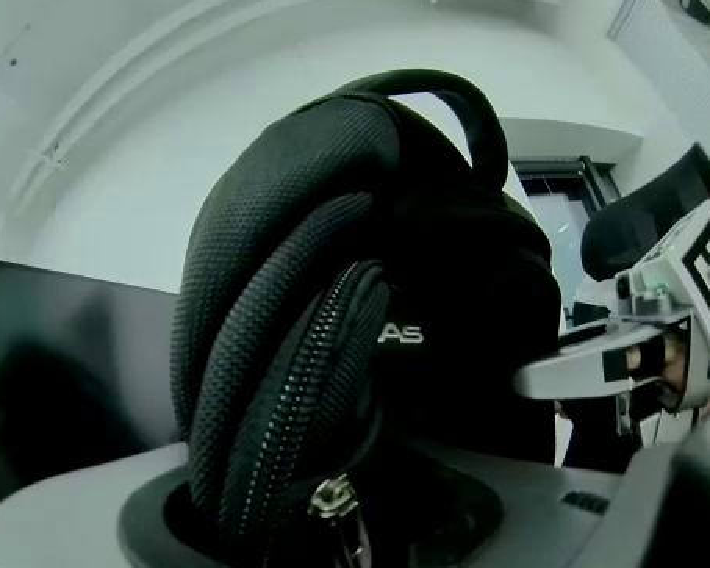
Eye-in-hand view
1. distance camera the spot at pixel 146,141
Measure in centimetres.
105.8 centimetres
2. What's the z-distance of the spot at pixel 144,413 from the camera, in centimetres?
23.4 centimetres
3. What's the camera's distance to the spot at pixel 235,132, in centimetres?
94.9 centimetres
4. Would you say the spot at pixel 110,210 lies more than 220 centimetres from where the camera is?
nope
